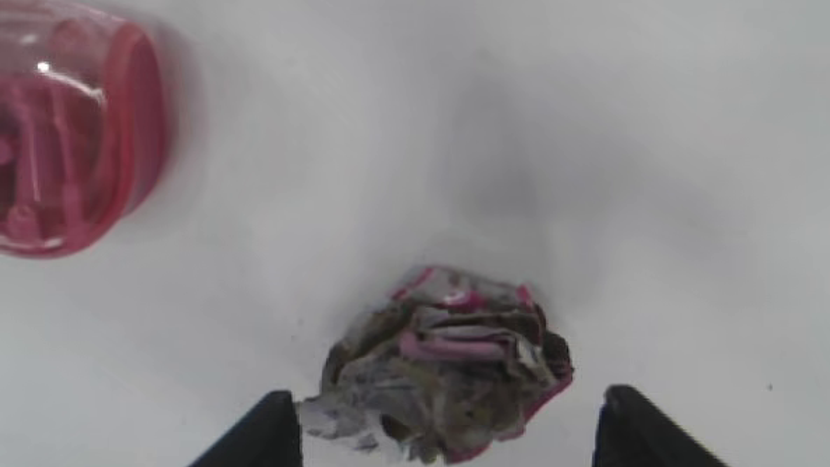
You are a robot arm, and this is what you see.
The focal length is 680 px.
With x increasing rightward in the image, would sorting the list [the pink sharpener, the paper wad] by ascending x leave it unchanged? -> yes
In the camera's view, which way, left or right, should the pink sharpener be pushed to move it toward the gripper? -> right
